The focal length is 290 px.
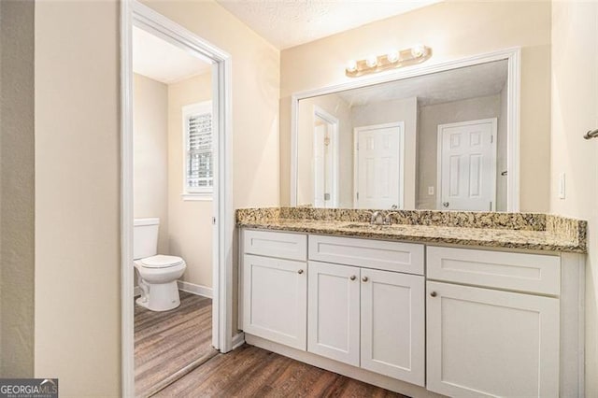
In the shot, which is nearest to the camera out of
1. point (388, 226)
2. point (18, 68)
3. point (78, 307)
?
point (18, 68)

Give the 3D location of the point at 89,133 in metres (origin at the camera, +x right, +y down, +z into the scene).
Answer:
(-0.93, -0.29, 1.30)

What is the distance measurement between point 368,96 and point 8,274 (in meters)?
2.27

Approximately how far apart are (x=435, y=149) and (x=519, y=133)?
467mm

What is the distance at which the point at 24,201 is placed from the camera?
3.59 feet

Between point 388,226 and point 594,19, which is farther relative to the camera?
point 388,226

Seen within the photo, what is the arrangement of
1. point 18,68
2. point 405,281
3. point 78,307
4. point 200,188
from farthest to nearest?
point 200,188 → point 405,281 → point 78,307 → point 18,68

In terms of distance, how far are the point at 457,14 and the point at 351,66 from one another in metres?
0.74

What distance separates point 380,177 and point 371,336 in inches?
44.3

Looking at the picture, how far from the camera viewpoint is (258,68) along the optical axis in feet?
7.84

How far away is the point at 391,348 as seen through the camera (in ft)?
5.34

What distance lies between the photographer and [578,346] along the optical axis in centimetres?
126

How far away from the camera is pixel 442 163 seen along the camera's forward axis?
2027 mm

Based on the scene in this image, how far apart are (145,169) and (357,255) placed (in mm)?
2583

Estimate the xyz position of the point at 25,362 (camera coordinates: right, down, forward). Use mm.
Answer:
(-1022, 610, 1100)

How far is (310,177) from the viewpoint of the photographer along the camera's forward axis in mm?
2553

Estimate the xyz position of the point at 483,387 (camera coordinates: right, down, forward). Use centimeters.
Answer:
(88, 90, 141)

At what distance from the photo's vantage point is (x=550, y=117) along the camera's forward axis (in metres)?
1.68

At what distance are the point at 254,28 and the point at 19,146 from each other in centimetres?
178

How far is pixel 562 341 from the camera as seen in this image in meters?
1.27

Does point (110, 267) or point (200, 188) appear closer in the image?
point (110, 267)

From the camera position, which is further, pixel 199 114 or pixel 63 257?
pixel 199 114

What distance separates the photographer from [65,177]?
48.1 inches
